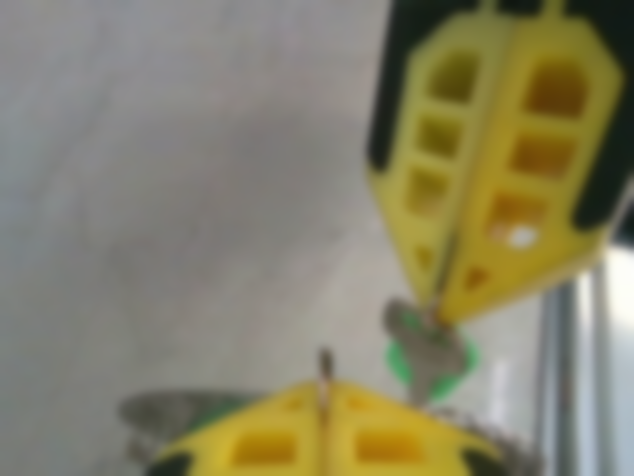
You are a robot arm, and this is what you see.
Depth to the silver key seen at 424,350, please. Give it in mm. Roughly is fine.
~107 mm

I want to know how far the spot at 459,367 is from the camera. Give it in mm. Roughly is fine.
~102 mm

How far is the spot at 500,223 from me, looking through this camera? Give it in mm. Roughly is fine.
~88 mm

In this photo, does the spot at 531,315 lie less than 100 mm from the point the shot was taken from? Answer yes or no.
no

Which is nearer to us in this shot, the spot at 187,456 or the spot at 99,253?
the spot at 187,456

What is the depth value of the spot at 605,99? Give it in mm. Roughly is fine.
~67 mm

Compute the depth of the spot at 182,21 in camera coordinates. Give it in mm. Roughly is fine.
~455 mm

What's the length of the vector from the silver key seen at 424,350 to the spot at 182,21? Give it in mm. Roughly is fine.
~466 mm

